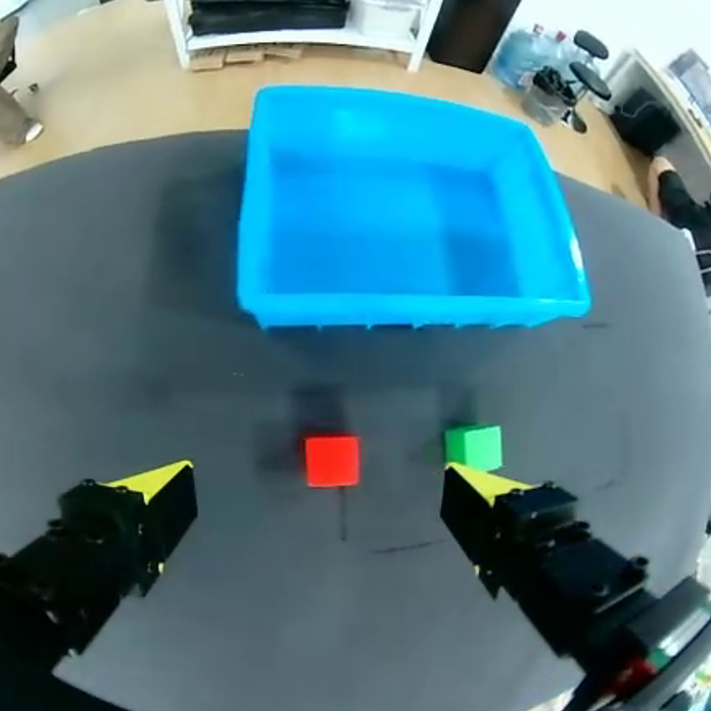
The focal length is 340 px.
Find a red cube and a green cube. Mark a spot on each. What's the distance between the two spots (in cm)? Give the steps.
Red cube: pixel (334, 460), depth ≈ 19.2 cm
Green cube: pixel (474, 445), depth ≈ 19.9 cm
Difference in the image plane ≈ 9.2 cm
Depth difference = 19.9 - 19.2 = 0.7 cm
Straight-line distance = sqrt(difference in the image plane^2 + depth difference^2) = sqrt(9.2^2 + 0.7^2) = 9.2 cm
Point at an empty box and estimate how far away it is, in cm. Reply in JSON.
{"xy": [409, 213], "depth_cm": 25.5}
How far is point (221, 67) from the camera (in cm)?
117.6
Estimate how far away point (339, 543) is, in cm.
20.8
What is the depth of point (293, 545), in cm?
20.5
